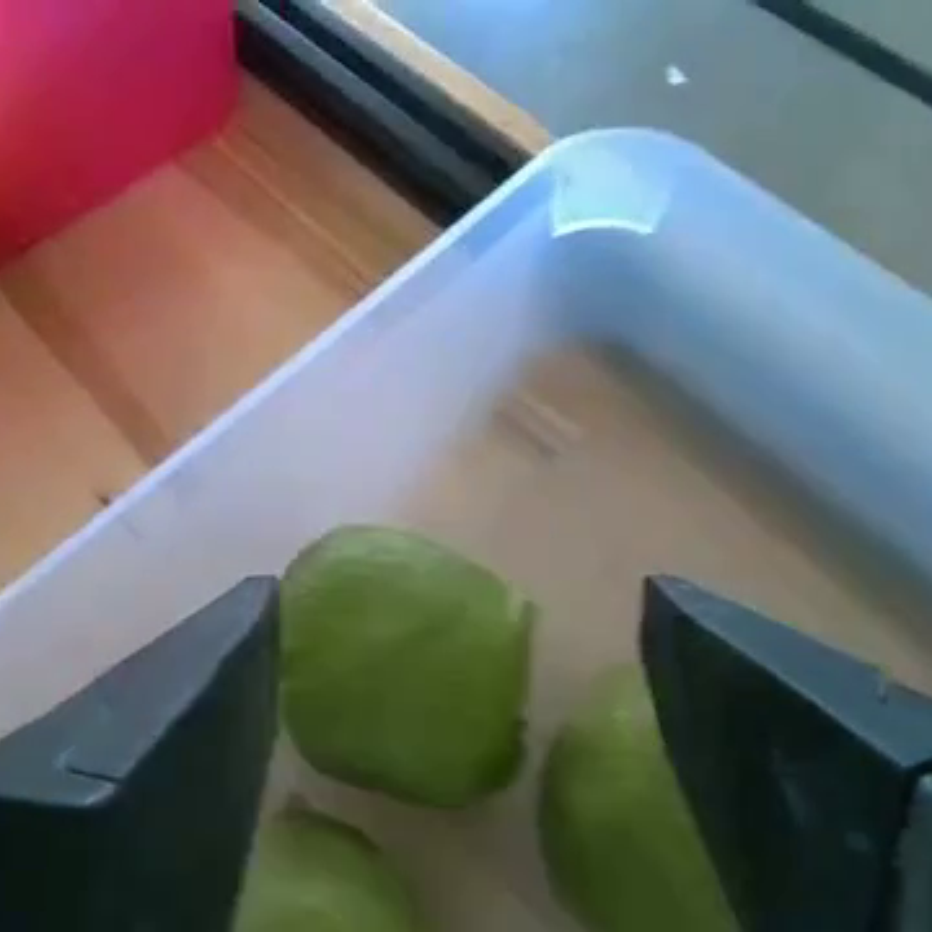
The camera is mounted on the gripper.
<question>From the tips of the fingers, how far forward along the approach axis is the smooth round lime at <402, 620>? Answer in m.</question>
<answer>The smooth round lime at <402, 620>: 0.017 m.</answer>
